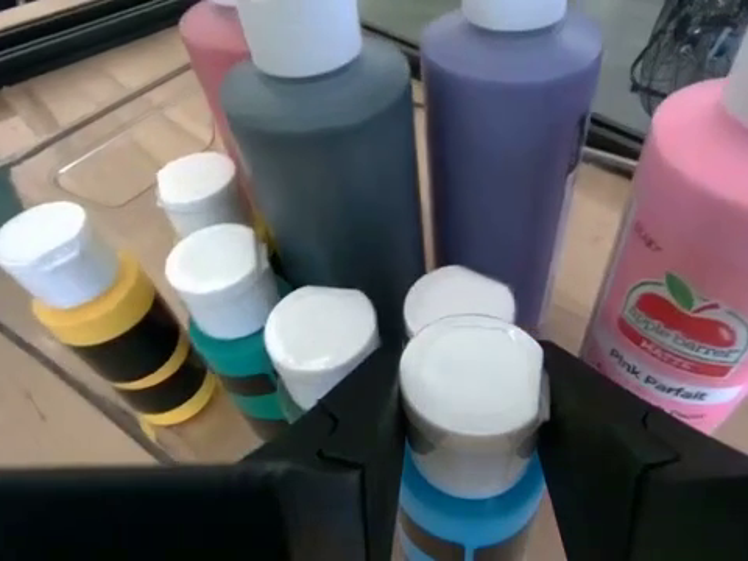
| true width of the cap located at (47, 248) (inches) | 1 |
